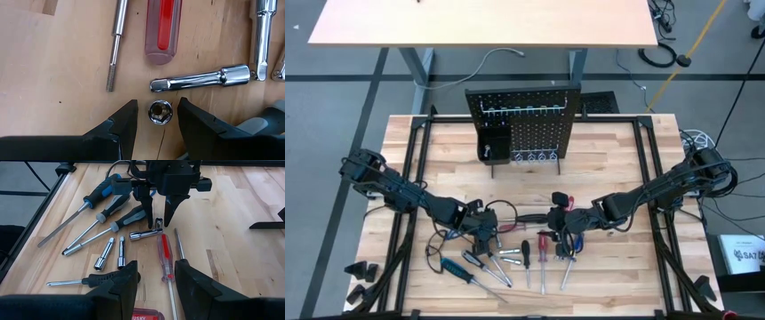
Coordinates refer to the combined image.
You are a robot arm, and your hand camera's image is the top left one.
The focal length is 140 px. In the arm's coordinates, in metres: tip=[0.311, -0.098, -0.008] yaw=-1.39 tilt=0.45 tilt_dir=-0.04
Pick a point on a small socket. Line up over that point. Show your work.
Small socket: pixel (159, 112)
Going straight down, the gripper lands at: (157, 106)
Offset right in the picture ≈ 0.000 m
Offset up in the picture ≈ -0.004 m
Picture right, in the arm's axes = (cos(yaw), sin(yaw)) = (cos(-1.39), sin(-1.39)) = (0.180, -0.984)
Picture up, in the arm's axes = (-sin(yaw), cos(yaw)) = (0.984, 0.180)
Move = offset right × picture right + offset up × picture up = 0.000 × (0.180, -0.984) + (-0.004) × (0.984, 0.180) = (-0.004, -0.001) m
Goal = tip + move = (0.311, -0.098) + (-0.004, -0.001) = (0.307, -0.099) m
Distance to move = √((-0.004)² + (-0.001)²) = 0.004 m
Lined up to begin with (within 0.02 m)? 0.004 < 0.02, so yes
